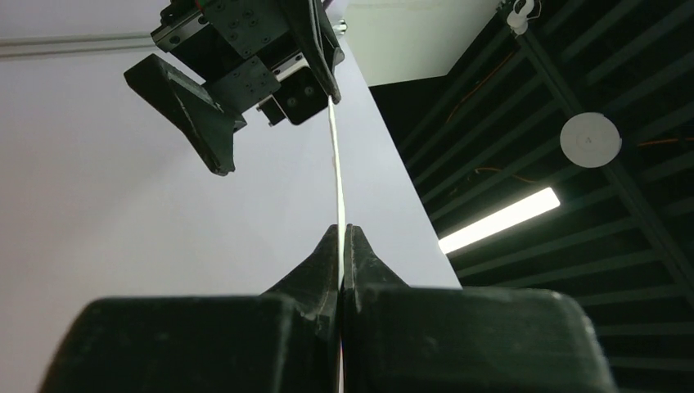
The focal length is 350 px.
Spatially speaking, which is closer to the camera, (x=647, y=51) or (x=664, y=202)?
(x=647, y=51)

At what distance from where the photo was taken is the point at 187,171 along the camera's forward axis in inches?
29.61

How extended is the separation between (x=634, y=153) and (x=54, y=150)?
280.0cm

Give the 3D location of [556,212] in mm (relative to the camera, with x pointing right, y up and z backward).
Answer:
(1596, -136, -2617)

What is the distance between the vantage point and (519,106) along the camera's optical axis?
8.476 ft

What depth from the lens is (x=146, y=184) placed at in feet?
2.339

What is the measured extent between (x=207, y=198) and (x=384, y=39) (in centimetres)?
186.3

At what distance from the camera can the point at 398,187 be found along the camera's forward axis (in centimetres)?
91.6

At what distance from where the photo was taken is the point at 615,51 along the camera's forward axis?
2.042 metres

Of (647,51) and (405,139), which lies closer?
(647,51)

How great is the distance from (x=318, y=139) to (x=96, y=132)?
1.584 ft

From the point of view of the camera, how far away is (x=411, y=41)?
232.5 cm

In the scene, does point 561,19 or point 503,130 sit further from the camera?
point 503,130

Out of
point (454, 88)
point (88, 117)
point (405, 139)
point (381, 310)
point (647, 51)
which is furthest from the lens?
point (405, 139)

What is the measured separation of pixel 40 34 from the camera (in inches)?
28.23

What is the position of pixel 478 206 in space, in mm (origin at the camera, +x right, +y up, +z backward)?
(1216, -111, -3161)

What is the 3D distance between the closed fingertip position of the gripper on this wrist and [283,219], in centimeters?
65.1

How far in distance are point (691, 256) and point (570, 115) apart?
107.8 centimetres

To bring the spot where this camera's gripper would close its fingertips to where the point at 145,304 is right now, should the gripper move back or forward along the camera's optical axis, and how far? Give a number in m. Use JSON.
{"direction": "back", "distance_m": 0.115}

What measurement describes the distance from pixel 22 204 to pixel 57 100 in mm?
230

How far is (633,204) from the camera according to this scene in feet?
7.116

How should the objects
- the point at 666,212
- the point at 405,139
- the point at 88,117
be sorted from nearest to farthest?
the point at 88,117 → the point at 666,212 → the point at 405,139

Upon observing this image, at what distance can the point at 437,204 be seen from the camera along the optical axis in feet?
11.568

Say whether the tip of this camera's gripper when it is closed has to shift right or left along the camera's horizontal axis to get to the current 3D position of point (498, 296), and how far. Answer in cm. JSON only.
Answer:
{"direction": "right", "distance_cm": 2.1}

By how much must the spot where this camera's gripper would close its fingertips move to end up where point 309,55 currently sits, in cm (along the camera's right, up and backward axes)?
(-1.1, 8.6, -2.2)

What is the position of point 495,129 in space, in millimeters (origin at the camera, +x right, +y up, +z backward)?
(1226, 521, -2822)

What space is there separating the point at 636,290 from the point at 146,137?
2995 millimetres
